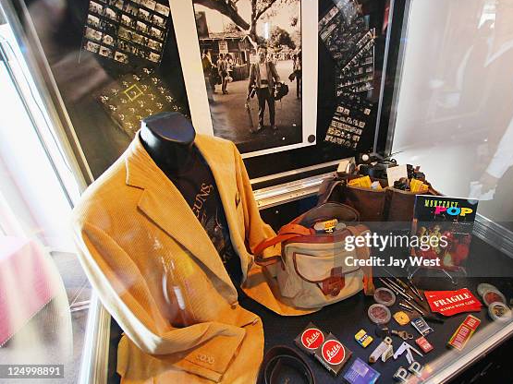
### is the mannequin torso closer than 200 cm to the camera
Yes.

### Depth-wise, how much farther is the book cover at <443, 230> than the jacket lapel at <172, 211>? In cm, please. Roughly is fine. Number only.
23

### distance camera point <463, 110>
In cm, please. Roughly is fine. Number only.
108

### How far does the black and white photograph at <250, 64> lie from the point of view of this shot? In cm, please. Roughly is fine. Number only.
94

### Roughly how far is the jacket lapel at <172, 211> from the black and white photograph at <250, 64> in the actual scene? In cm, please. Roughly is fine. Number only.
52

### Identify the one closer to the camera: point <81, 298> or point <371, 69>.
point <81, 298>

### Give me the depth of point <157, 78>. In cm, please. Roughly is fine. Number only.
84

